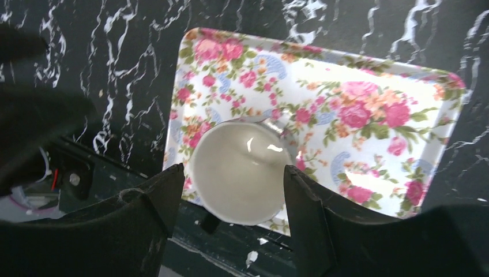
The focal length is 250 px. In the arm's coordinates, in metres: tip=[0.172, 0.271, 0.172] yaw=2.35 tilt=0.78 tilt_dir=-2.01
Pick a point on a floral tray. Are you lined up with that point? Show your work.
Floral tray: pixel (376, 107)
Where the gripper would land, going straight down: (257, 152)
Gap right in the picture: about 0.103 m
Gap up in the picture: about 0.036 m
Picture right, in the arm's axes = (cos(yaw), sin(yaw)) = (cos(2.35), sin(2.35)) = (-0.703, 0.711)
Picture up, in the arm's axes = (-sin(yaw), cos(yaw)) = (-0.711, -0.703)
Move = gap right * picture right + gap up * picture up = 0.103 * (-0.703, 0.711) + 0.036 * (-0.711, -0.703) = (-0.098, 0.048) m
Goal = tip + move = (0.172, 0.271) + (-0.098, 0.048) = (0.074, 0.319) m
Distance to move = sqrt((-0.098)^2 + 0.048^2) = 0.109 m
Lined up (within 0.02 m)? 0.109 >= 0.02, so no
